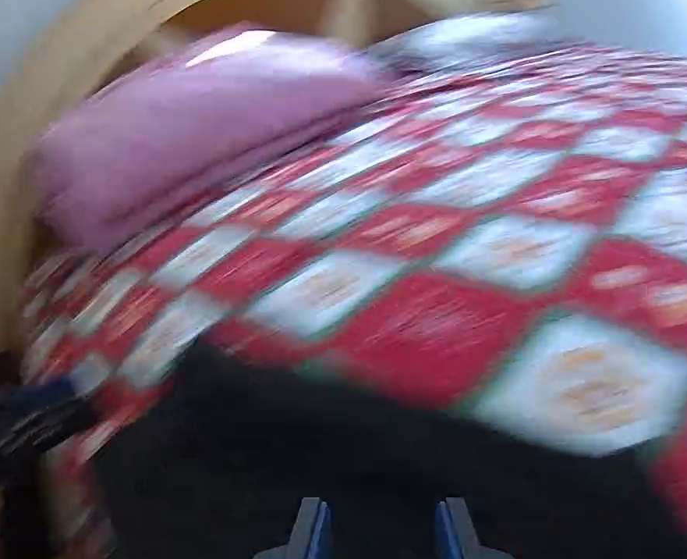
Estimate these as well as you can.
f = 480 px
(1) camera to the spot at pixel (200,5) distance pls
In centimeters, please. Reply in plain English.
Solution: From the lens, the spot at pixel (200,5) is about 95.9 centimeters away.
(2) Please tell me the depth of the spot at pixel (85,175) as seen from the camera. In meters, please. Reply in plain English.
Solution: From where the picture was taken, the spot at pixel (85,175) is about 0.574 meters away.
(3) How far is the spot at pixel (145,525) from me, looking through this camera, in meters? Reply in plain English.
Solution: The z-distance from the camera to the spot at pixel (145,525) is 0.192 meters.
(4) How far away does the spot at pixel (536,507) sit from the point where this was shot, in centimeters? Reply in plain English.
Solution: The spot at pixel (536,507) sits 13.9 centimeters from the camera.
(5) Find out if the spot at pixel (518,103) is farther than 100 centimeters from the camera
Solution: no
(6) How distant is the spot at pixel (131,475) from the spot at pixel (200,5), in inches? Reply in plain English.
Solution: The spot at pixel (200,5) and the spot at pixel (131,475) sit about 42.4 inches from each other.
